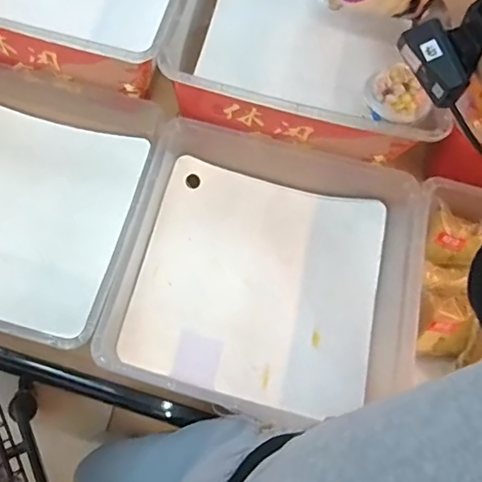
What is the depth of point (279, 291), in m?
0.53
